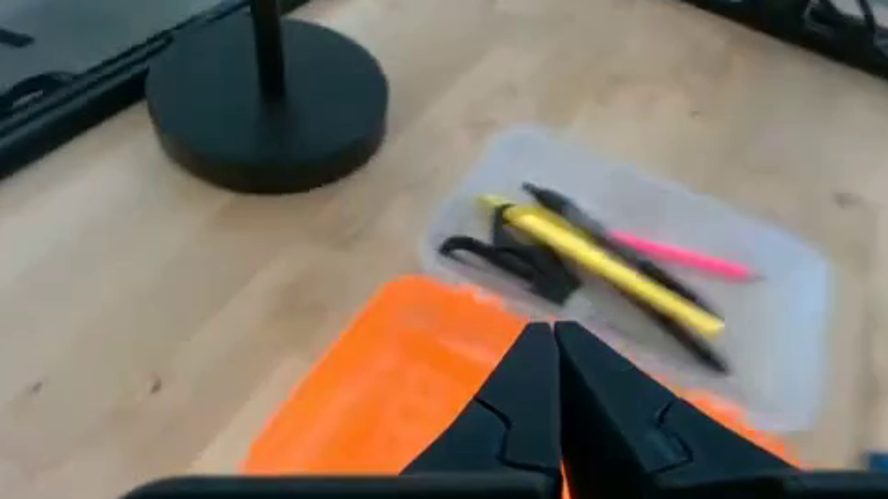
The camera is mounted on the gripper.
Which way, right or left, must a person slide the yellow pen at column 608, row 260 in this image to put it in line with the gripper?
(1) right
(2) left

(2) left

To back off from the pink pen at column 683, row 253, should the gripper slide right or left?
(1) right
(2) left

(2) left

